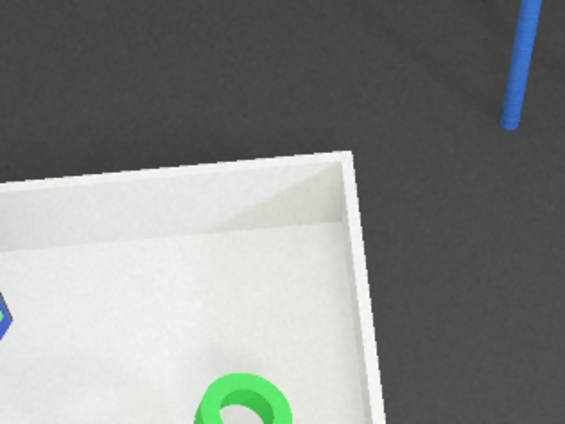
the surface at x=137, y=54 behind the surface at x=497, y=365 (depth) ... 14.9 cm
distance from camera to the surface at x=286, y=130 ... 96.5 cm
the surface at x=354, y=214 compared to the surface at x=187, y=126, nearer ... the surface at x=354, y=214
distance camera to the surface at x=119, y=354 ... 87.1 cm
